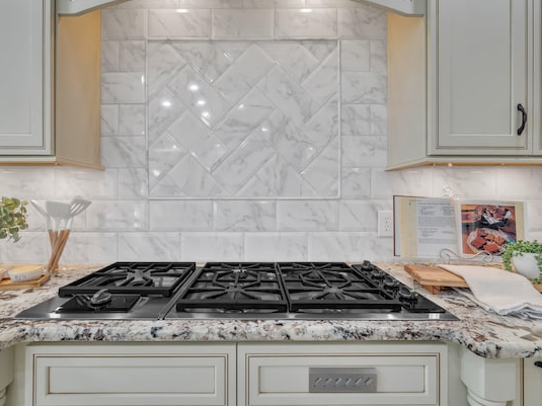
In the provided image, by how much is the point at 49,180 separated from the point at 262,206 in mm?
1099

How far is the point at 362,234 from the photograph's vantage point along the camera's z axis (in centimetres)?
165

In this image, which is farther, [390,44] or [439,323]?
[390,44]

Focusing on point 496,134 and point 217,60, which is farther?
point 217,60

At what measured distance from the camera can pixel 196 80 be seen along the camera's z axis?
1572 millimetres

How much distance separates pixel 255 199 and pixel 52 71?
1022 mm

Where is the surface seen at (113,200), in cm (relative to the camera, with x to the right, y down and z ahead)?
(-81, -1, 157)

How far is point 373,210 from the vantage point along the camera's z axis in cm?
165

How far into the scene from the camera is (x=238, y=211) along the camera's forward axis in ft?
5.27

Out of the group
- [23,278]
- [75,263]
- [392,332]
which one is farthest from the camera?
[75,263]

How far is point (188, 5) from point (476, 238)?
72.8 inches

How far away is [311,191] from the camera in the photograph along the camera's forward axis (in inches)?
63.9

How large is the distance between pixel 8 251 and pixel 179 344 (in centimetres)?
127

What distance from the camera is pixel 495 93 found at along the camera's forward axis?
126 centimetres

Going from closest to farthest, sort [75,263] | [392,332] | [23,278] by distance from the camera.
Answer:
[392,332], [23,278], [75,263]

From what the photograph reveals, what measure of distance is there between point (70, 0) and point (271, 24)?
2.92 ft

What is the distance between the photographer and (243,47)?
158 centimetres

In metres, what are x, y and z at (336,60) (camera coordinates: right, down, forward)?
(0.33, -0.73, 1.62)

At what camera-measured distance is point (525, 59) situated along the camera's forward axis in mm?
1262

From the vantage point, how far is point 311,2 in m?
1.60

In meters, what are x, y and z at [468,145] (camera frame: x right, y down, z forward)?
(0.77, -0.23, 1.26)

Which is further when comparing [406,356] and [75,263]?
[75,263]

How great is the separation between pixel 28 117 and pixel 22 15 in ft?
1.31
